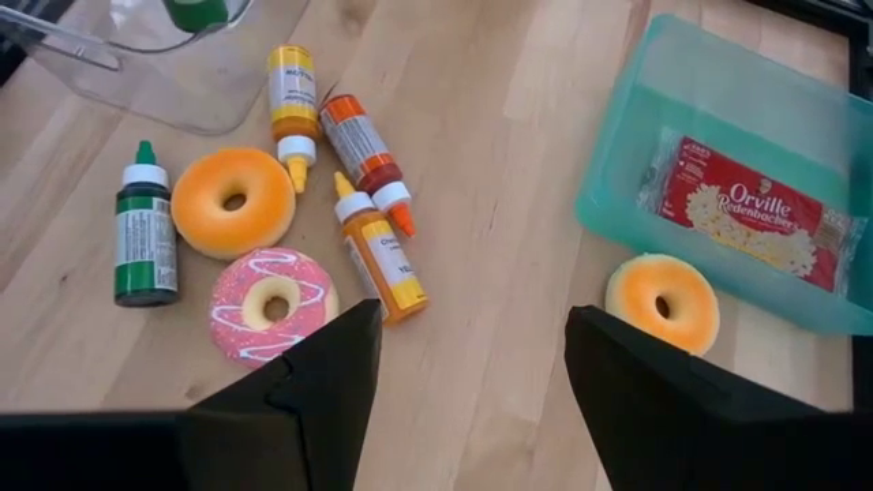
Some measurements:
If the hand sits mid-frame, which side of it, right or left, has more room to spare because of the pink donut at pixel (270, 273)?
right

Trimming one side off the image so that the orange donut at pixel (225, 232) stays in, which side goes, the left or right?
right

